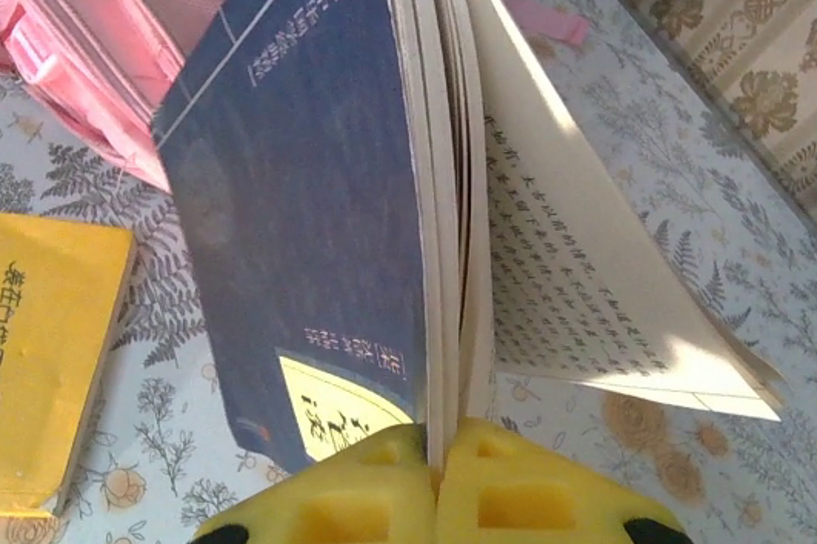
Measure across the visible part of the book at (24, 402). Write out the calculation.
Physical size ≈ 14.8 cm
Edge pixels: (20, 516), (32, 215)
Apparent size = √((32 - 20)² + (516 - 215)²) = 301 px
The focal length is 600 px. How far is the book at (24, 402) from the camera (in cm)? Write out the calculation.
Depth = focal length · physical size / apparent size = 600 · 14.8 / 301 = 29.5 cm
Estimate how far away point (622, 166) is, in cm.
49.7
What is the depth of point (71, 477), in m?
0.275
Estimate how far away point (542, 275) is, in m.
0.116
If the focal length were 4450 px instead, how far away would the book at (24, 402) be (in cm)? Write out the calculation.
Depth = focal length · physical size / apparent size = 4450 · 14.8 / 301 = 218.8 cm
